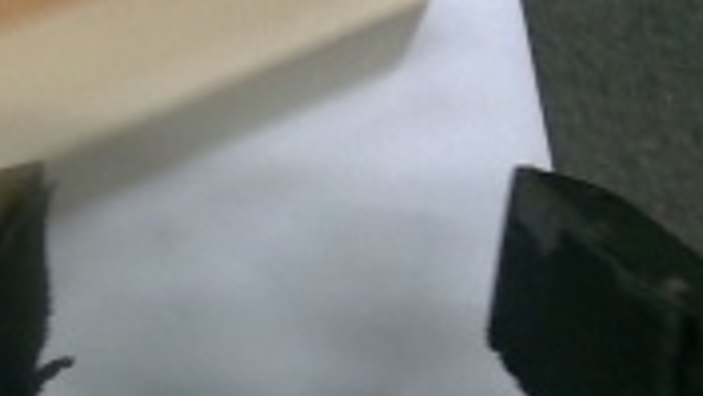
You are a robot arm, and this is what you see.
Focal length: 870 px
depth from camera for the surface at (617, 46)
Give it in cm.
104.8 cm
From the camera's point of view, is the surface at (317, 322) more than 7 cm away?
yes
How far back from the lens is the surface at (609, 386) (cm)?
8.2 cm
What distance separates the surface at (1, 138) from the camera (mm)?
119 mm
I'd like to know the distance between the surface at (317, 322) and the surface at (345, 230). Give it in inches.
0.7 in
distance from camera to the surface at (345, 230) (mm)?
142 mm
